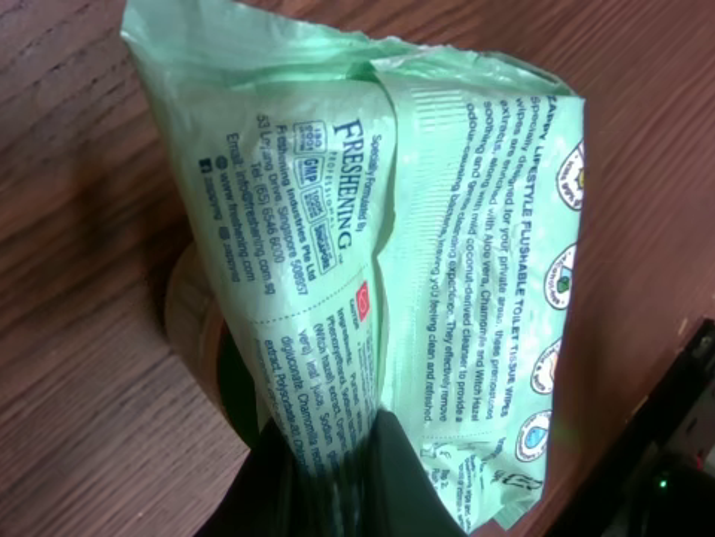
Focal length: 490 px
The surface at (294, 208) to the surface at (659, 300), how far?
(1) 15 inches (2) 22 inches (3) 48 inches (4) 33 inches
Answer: 1
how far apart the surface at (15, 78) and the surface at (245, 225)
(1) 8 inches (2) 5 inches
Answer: 2
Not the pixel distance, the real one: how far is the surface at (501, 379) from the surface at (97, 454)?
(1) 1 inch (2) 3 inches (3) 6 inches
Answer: 3
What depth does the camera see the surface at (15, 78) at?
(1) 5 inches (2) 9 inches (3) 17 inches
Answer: 1
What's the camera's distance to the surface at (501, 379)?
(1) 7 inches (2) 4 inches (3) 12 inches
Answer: 2
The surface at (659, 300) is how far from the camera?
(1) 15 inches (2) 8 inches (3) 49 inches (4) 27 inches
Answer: 1
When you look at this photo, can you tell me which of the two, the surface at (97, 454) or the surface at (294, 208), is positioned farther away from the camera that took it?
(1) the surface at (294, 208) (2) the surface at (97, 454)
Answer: 2
